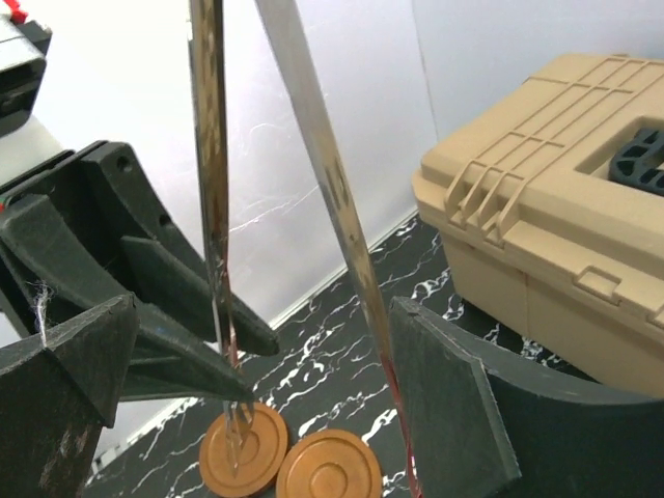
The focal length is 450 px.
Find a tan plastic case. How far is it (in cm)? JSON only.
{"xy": [585, 256], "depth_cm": 31.4}
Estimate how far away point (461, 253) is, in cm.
46.5
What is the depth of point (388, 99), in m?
0.639
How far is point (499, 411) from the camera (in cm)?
7.6
